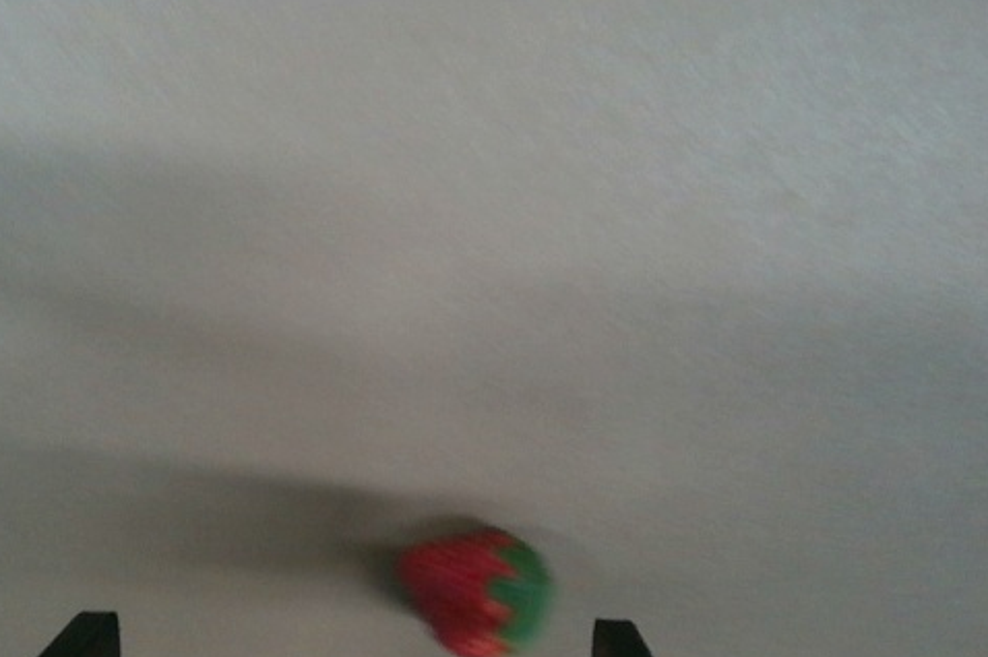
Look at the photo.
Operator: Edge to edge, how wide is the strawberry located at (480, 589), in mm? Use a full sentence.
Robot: The real width of the strawberry located at (480, 589) is roughly 31 millimetres.
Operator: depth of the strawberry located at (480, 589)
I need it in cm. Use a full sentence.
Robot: Relative to the camera, the strawberry located at (480, 589) sits at a depth of 19.0 centimetres.
